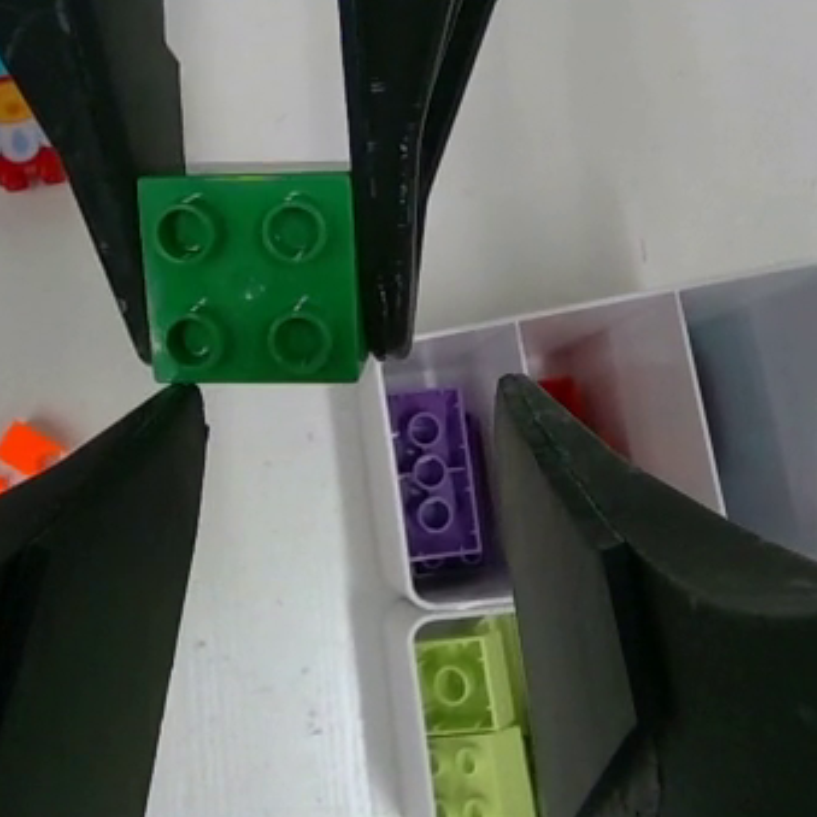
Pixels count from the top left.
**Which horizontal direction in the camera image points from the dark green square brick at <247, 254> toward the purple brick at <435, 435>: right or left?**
right

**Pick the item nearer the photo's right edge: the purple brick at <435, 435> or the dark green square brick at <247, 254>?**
the purple brick

